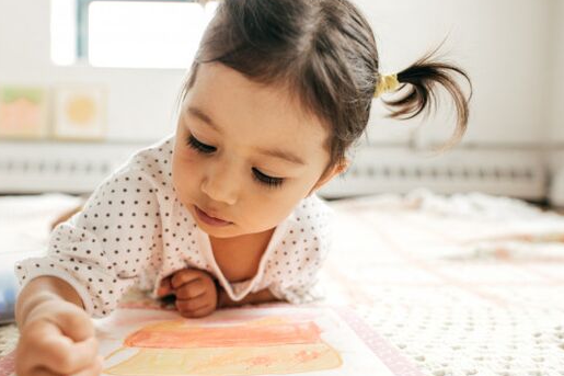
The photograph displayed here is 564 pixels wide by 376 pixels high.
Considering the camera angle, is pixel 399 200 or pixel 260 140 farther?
pixel 399 200

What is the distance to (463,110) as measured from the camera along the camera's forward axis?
0.67m

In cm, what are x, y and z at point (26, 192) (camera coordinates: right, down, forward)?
(-123, 2, 257)

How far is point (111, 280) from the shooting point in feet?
1.79

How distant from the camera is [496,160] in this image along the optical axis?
2781mm

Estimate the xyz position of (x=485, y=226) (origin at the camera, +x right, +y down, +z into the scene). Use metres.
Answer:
(0.60, 0.11, 1.67)

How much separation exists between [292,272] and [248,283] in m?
0.06

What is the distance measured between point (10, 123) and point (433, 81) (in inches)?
93.2

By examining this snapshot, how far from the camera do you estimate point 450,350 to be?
532 millimetres

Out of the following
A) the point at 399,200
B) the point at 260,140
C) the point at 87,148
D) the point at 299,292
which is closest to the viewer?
the point at 260,140

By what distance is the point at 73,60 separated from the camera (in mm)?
2713

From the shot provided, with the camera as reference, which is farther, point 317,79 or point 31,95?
point 31,95

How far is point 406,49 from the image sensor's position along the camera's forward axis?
2.40 metres

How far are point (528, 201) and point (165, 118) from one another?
181 centimetres

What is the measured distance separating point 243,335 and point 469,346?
0.73 feet

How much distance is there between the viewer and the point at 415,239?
1411mm

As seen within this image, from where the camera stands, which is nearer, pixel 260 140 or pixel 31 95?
pixel 260 140

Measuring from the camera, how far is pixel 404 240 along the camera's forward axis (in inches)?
54.8

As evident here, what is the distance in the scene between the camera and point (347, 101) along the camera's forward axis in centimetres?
57

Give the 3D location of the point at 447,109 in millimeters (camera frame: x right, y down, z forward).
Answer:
(227, -108, 787)

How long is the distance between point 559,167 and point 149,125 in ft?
6.42

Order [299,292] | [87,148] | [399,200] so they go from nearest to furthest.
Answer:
[299,292] < [399,200] < [87,148]

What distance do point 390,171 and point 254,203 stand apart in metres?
2.28
